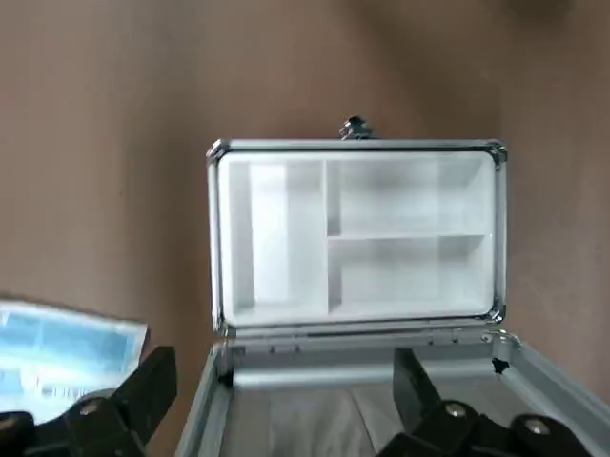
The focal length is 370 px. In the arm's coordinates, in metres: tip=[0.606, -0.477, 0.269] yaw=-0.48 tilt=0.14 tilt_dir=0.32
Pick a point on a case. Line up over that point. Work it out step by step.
Case: pixel (358, 245)
Spot straight below the gripper: (282, 283)
Gap right in the picture ≈ 0.071 m
Gap up in the picture ≈ 0.034 m
Picture right, in the arm's axes = (cos(yaw), sin(yaw)) = (cos(-0.48), sin(-0.48)) = (0.887, -0.462)
Picture up, in the arm's axes = (-sin(yaw), cos(yaw)) = (0.462, 0.887)
Move = gap right × picture right + gap up × picture up = 0.071 × (0.887, -0.462) + 0.034 × (0.462, 0.887) = (0.079, -0.003) m
Goal = tip + move = (0.606, -0.477) + (0.079, -0.003) = (0.685, -0.480) m
Length of the move = √(0.079² + (-0.003)²) = 0.079 m
Lined up already (within 0.02 m)? 0.079 ≥ 0.02, so no
